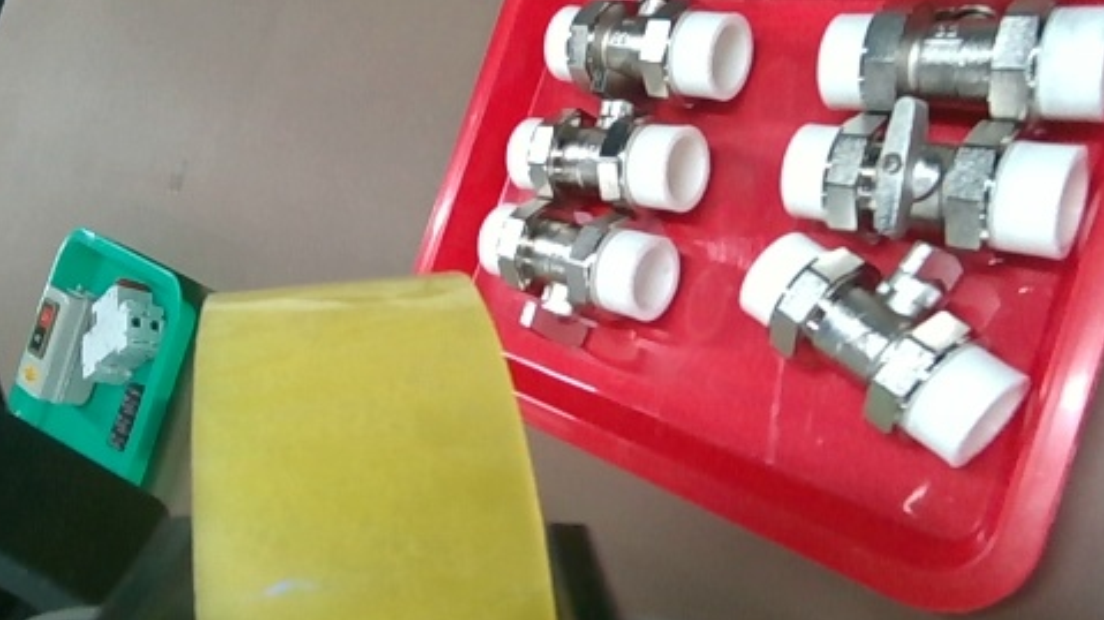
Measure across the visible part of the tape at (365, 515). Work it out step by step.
Physical size ≈ 5.0 cm
Edges: (195, 550), (544, 527)
Size in pixels = √((544 - 195)² + (550 - 527)²) = 350 px
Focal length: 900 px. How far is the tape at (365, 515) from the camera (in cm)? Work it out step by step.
Depth = focal length × physical size / size in pixels = 900 × 5.0 / 350 = 12.9 cm
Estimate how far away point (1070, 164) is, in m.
0.304
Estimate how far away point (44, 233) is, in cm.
98.7
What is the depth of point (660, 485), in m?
0.404
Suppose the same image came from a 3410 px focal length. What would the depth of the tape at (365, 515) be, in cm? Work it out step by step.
Depth = focal length × physical size / size in pixels = 3410 × 5.0 / 350 = 48.7 cm
